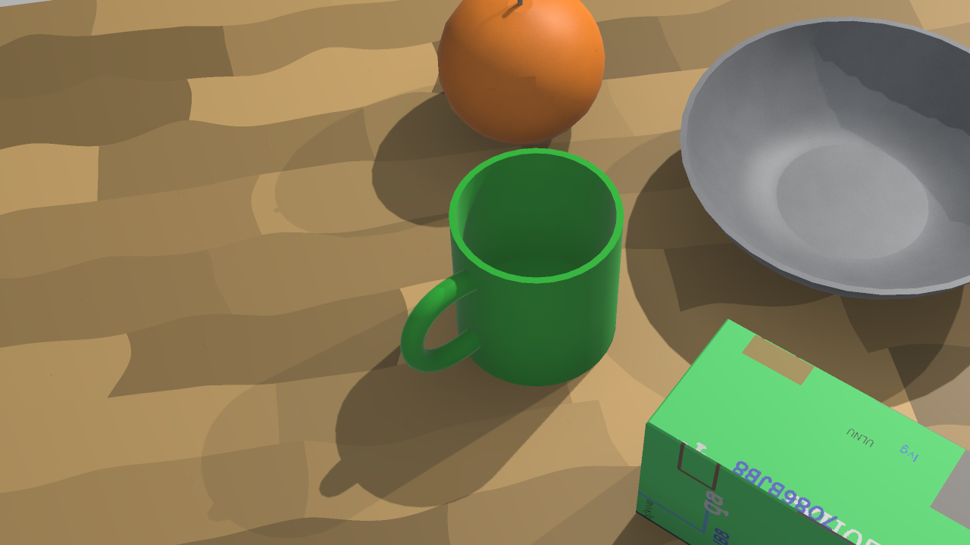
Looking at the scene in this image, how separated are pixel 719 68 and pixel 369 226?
184 millimetres

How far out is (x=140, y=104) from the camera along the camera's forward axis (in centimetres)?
76.3

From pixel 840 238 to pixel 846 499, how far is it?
190 millimetres

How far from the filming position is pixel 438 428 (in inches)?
25.22

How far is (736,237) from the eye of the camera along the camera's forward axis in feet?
2.116

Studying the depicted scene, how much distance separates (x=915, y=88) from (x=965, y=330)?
13.2 cm

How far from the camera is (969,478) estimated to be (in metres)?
0.537

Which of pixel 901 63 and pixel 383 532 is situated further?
pixel 901 63

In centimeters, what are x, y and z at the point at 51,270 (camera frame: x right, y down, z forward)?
(-20.5, -0.1, 69.9)

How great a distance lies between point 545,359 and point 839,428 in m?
0.137

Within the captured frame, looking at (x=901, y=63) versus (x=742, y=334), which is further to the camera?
(x=901, y=63)

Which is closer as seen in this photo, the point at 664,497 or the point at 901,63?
the point at 664,497

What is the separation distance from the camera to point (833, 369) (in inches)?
25.71

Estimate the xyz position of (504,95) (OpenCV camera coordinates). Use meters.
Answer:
(0.009, -0.082, 0.687)

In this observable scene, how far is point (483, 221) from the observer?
0.656 m

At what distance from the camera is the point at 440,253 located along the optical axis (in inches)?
27.50

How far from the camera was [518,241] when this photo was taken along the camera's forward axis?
680mm
